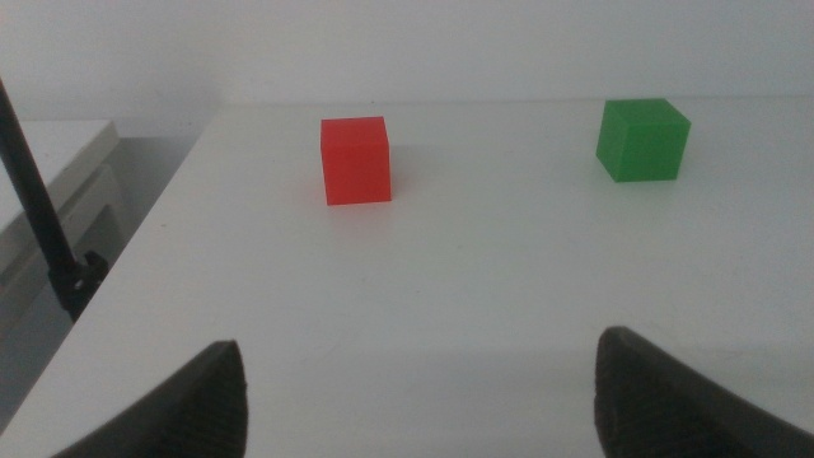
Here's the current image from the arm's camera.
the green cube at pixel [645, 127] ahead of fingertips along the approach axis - 344 mm
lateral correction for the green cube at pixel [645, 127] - right
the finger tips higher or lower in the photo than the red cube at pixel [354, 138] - lower
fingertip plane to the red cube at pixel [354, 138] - 335 mm
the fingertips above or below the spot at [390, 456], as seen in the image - above
